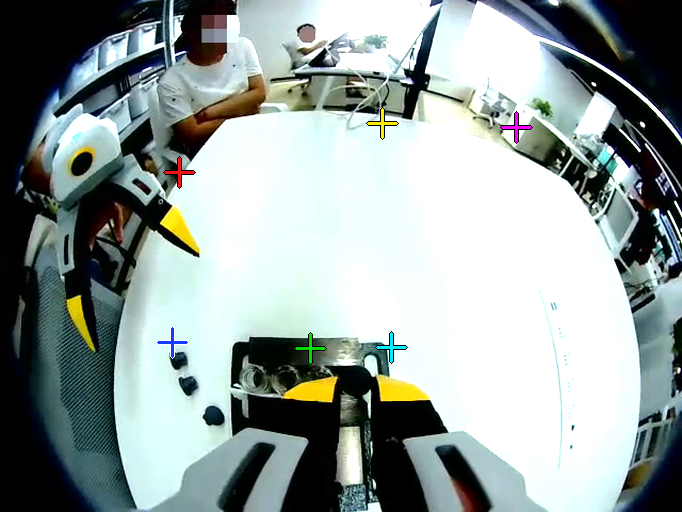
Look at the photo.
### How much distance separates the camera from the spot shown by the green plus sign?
Somewhere near 5.9 inches.

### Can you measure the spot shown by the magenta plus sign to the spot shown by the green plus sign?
Around 149.9 inches, point to point.

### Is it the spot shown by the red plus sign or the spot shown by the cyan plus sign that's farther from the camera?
The spot shown by the red plus sign, I'd say.

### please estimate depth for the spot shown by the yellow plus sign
That's 16.9 inches.

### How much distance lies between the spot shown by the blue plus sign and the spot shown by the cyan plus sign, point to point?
That's roughly 8.6 inches.

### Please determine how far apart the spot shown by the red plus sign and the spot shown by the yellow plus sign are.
About 29.2 inches apart.

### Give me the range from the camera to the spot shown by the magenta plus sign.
That's 84.0 inches.

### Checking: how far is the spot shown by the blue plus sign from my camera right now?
6.6 inches.

